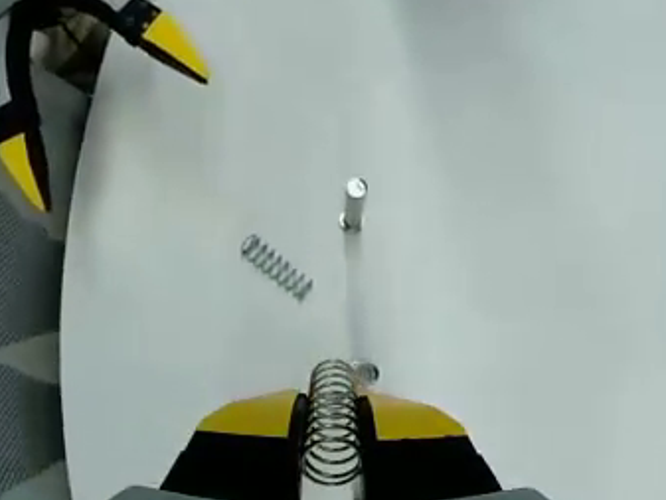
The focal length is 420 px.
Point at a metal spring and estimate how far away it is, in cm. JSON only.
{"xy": [255, 250], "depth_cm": 27.4}
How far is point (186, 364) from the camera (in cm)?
25.0
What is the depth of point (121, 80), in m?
0.331
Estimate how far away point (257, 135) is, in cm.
30.6
